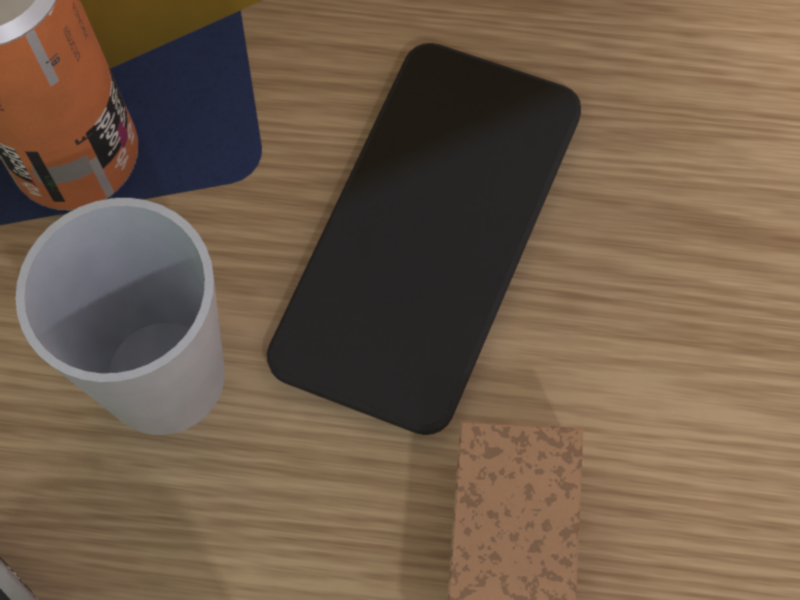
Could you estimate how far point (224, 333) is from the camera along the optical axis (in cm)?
66.8

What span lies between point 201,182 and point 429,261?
101mm

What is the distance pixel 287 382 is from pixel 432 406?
5.7cm

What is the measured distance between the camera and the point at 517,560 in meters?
0.582

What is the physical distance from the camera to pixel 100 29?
69.0 cm

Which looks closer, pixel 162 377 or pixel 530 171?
pixel 162 377

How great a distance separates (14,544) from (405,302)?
17.3 cm

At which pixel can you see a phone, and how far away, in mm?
(425,238), 669 mm

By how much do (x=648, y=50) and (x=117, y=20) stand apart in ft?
0.710

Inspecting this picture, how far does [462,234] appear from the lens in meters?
0.668

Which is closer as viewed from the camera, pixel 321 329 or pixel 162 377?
pixel 162 377

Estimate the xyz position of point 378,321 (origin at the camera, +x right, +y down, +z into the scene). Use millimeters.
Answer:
(-8, 8, 657)

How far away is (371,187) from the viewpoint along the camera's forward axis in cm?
67.9

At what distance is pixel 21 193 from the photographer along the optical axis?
69.6cm

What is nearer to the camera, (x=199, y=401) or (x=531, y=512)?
(x=531, y=512)

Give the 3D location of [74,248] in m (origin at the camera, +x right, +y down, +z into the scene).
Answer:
(-0.115, -0.018, 0.604)

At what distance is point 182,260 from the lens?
613mm

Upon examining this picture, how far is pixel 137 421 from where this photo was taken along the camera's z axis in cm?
63.0
